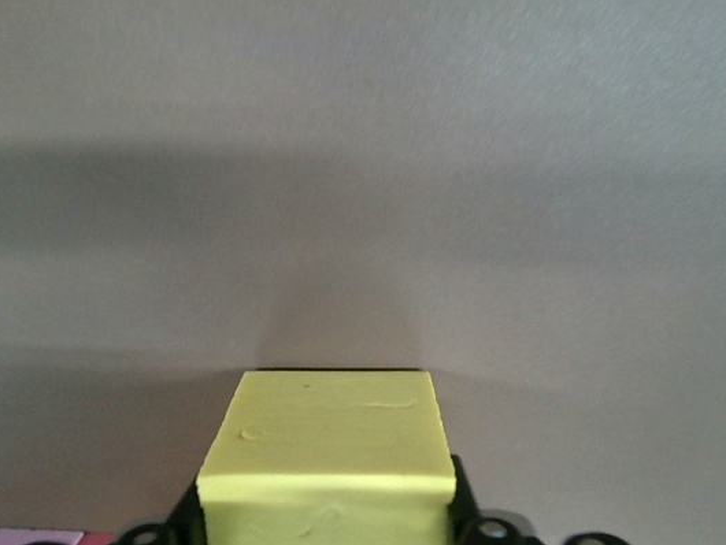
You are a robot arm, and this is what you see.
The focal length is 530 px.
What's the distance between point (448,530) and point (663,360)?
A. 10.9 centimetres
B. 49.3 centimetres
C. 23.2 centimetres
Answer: A
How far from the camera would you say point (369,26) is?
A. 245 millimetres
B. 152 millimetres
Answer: B
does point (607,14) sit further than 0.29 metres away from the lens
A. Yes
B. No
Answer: B
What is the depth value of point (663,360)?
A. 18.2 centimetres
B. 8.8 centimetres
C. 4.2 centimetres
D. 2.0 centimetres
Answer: A
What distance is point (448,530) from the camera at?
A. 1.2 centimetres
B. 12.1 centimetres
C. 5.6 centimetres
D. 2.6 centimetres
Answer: B
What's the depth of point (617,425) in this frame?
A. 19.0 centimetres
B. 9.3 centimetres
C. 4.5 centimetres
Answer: A
